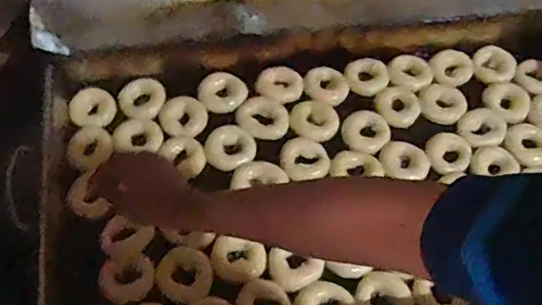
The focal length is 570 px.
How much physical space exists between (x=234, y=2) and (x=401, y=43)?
0.938ft

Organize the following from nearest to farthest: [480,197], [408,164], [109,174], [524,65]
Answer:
[480,197], [109,174], [408,164], [524,65]

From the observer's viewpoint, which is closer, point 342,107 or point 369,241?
point 369,241

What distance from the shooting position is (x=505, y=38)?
98.2cm

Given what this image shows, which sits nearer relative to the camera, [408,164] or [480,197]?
[480,197]

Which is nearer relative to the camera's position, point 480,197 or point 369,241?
point 480,197

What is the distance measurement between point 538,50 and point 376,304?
0.52 meters

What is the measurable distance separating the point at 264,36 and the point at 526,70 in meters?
0.44

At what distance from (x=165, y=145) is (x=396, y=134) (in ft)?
1.19

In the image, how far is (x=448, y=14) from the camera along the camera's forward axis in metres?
0.97

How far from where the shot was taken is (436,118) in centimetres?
93.4

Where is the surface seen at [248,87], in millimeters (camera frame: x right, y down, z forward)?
(-37, -104, 929)

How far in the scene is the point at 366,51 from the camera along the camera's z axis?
0.97 m

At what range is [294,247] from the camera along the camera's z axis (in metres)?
0.58

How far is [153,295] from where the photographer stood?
76.1 cm

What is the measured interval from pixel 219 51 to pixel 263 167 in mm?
213

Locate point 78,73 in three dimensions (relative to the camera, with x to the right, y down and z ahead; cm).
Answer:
(-30.2, -12.4, 89.2)

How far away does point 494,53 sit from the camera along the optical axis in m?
1.00

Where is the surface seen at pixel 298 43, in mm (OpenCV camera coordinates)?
(43, -177, 949)

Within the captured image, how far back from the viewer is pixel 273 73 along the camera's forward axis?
3.129ft

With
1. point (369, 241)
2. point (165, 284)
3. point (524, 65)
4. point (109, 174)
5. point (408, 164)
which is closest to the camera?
point (369, 241)

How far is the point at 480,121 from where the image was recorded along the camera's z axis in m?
0.93

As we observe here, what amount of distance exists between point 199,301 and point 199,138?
0.27 meters
